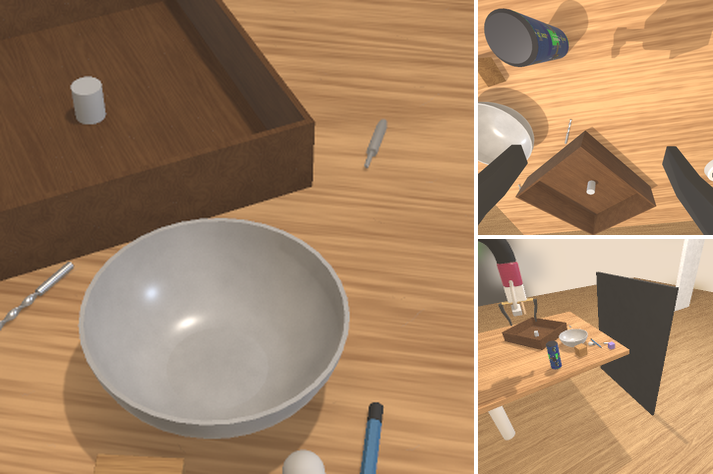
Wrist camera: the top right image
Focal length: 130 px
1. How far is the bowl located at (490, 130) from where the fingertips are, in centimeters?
About 37.7 centimeters.
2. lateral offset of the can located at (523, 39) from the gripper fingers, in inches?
3.1 inches left.
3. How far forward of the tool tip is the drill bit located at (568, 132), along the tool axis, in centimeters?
About 21.6 centimeters.
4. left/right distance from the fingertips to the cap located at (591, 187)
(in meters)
0.047 meters left.
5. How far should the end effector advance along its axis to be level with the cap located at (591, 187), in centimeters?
About 19.5 centimeters.
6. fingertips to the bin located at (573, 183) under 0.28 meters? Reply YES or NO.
NO.
